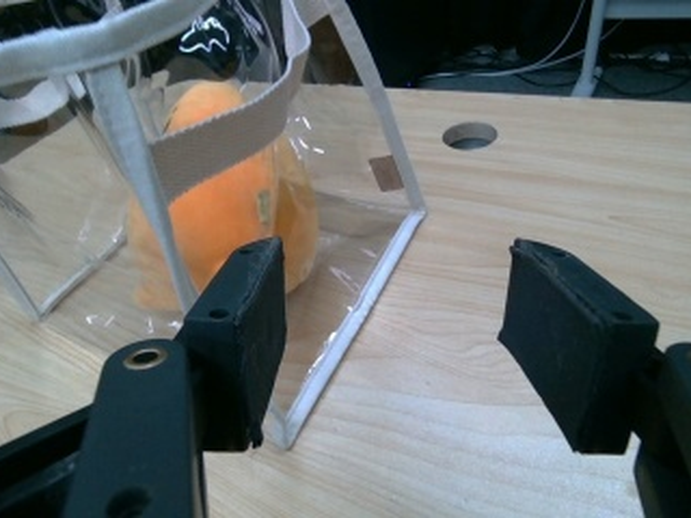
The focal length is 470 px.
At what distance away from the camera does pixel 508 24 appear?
75.37 inches

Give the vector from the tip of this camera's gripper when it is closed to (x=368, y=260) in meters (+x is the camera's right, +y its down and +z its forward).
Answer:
(0.005, -0.008, 0.225)

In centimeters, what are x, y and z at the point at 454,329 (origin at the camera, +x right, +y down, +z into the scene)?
(6.6, 4.3, 28.2)

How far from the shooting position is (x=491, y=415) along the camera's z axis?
9.42 inches

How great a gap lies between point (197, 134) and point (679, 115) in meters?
0.415

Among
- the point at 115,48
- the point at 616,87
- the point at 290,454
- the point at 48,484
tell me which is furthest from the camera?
the point at 616,87

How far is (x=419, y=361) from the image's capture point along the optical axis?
27.1cm

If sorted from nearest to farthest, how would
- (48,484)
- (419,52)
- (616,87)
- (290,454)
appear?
(48,484) → (290,454) → (616,87) → (419,52)

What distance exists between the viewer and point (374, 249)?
343 millimetres

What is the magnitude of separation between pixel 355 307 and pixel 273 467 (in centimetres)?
10.6

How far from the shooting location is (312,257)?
30.7cm

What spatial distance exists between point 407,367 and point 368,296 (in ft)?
0.188

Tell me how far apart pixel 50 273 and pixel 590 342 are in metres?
0.440

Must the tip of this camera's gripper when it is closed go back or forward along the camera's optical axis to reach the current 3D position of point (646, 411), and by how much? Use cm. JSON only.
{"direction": "back", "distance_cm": 4.1}

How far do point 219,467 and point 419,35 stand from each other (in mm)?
1847

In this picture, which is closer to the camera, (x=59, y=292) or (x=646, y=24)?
(x=59, y=292)

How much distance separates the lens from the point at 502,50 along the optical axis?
1.989 m

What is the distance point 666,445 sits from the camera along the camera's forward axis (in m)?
0.067

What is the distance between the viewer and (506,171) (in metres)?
0.382

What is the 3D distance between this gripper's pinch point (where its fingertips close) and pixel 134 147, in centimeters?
8.9

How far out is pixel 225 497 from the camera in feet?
0.777

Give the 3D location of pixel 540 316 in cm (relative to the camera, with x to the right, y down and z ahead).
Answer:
(3.8, 1.1, 9.0)

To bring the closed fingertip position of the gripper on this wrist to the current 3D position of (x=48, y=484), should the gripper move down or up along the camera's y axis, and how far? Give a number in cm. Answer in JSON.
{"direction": "down", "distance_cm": 2.1}

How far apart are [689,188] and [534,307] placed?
0.320m

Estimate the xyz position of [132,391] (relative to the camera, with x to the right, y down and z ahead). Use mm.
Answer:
(-28, 18, 63)

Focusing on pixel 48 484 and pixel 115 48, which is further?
pixel 115 48
